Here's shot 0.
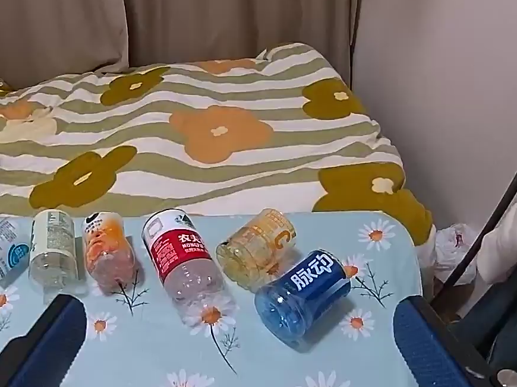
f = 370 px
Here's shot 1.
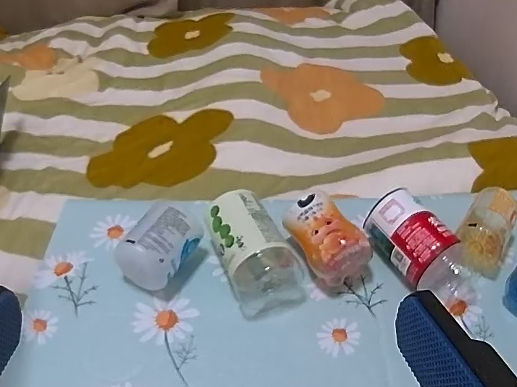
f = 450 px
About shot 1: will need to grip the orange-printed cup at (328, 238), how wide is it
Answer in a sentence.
I'd say 2.2 inches.
